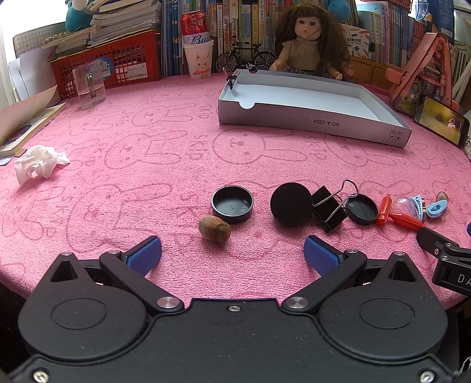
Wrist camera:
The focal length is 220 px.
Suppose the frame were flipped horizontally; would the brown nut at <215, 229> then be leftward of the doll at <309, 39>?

no

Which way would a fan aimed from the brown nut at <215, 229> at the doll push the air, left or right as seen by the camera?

right

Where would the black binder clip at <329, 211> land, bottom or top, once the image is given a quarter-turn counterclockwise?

top

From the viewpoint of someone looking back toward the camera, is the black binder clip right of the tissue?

no

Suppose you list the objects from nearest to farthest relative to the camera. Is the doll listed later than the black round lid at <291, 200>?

yes

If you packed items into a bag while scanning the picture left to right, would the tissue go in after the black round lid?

no

